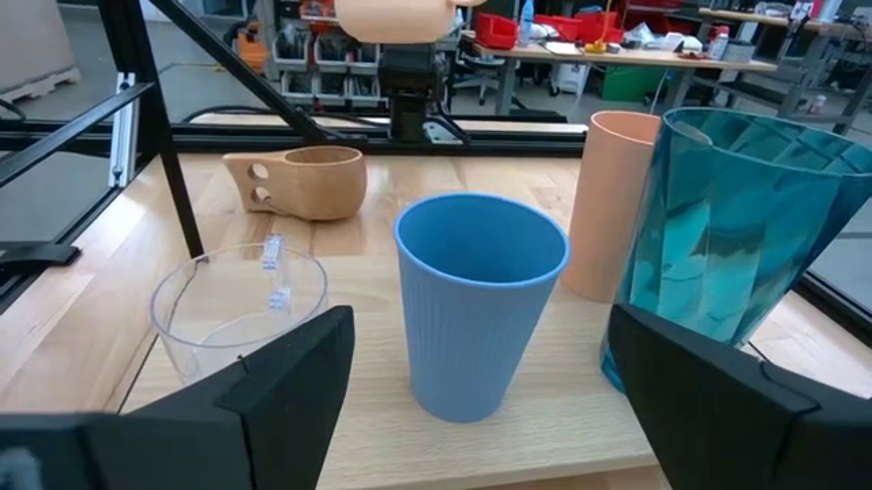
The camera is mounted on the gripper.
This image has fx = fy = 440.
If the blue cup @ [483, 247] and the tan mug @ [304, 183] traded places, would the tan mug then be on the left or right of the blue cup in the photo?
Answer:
Right
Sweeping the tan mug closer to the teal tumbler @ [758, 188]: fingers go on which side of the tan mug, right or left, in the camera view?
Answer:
Left
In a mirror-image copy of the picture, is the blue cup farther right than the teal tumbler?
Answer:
Yes
